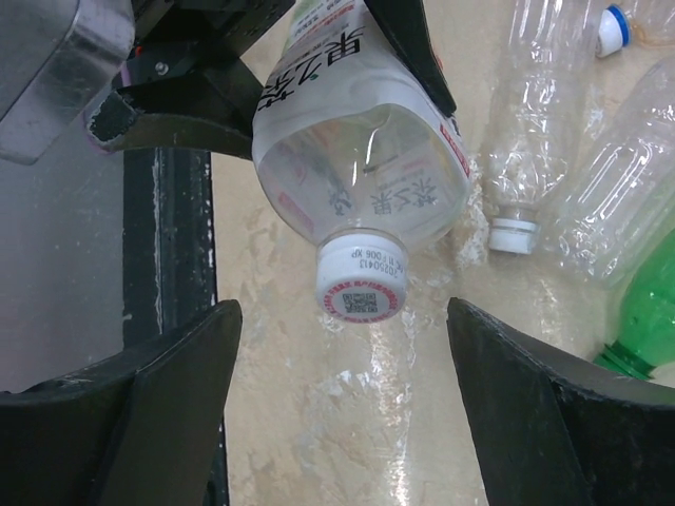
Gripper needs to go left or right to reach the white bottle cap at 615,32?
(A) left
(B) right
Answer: (B)
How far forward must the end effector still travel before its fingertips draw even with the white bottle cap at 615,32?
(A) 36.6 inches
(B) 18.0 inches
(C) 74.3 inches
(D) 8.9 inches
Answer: (D)
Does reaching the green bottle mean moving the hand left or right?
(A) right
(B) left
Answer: (A)
